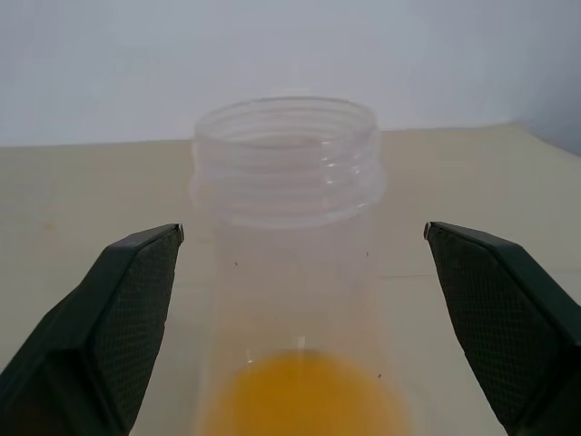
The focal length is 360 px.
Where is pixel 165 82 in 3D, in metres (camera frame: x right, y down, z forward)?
(-0.173, -0.195, 0.514)

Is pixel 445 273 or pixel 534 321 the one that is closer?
pixel 534 321

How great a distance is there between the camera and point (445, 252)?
92 millimetres

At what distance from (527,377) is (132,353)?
2.85 inches

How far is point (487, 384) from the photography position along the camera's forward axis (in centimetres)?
7.3

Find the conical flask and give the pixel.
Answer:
(289, 236)

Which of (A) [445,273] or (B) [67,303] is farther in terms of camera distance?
(A) [445,273]

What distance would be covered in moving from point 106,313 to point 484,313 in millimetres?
73

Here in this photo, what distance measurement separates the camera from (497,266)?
0.069 m

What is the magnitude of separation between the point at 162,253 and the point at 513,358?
7.5 centimetres

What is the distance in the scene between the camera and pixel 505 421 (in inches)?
2.67

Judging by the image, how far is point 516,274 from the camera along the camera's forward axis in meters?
0.066

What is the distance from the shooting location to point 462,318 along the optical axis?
3.24 inches

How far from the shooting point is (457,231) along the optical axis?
0.288ft

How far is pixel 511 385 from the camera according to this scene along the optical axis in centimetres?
6.6

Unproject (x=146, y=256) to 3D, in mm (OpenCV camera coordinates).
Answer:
(-28, 8, 73)
